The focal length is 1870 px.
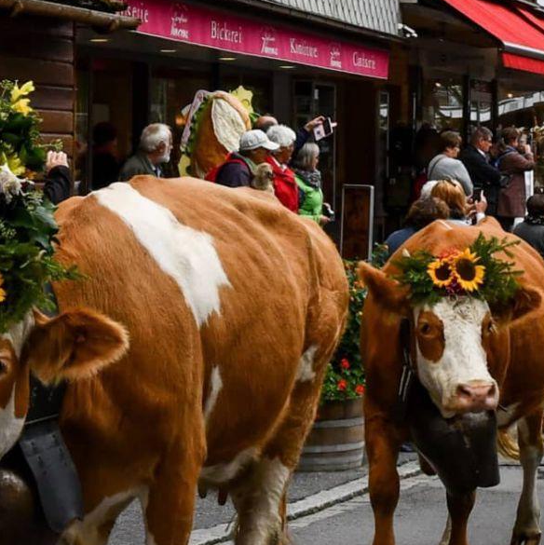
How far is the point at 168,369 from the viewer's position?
6.15 meters

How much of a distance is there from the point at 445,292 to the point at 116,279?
2.22 metres

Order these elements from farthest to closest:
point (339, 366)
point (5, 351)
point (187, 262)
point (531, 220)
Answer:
point (531, 220) → point (339, 366) → point (187, 262) → point (5, 351)

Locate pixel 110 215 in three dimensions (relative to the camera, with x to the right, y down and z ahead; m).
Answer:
(-0.55, -0.19, 6.38)

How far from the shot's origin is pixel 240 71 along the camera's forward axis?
20701mm

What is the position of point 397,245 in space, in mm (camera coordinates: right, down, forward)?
(889, -192, 13265)

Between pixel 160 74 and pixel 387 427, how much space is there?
11033 millimetres

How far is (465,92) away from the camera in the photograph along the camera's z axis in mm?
28705

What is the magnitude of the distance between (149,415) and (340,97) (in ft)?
59.9

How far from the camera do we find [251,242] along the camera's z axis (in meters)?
7.29

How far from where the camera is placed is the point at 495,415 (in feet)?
26.0

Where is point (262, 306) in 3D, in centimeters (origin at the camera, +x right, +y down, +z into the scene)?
(-4, 13, 714)

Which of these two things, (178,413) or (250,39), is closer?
(178,413)

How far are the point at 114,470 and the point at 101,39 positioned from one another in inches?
428

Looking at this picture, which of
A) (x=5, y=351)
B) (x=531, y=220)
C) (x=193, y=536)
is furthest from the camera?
(x=531, y=220)

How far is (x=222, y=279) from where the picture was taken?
6.81m

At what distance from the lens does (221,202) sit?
24.4ft

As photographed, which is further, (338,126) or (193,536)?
(338,126)

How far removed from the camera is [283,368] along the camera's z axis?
731 centimetres

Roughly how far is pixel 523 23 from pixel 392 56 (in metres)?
1.83

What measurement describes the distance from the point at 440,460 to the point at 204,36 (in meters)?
9.45

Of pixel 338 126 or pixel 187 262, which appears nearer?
pixel 187 262

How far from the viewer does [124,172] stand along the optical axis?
13.5 meters
